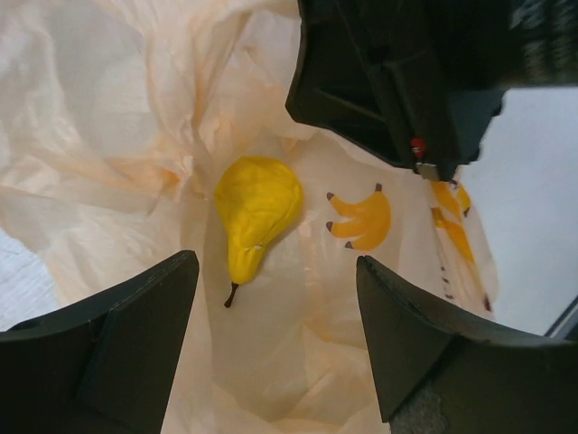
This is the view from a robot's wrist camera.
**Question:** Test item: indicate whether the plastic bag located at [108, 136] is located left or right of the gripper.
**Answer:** left

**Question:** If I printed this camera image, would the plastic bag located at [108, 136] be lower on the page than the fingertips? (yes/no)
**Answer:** no

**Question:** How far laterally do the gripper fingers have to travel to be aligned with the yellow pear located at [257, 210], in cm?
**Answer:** left: 1.7 cm

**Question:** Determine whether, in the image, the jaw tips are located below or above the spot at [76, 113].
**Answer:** below

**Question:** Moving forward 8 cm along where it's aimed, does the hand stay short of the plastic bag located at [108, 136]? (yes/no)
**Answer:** yes

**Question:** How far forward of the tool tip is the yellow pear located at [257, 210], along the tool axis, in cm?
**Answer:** 8.4 cm

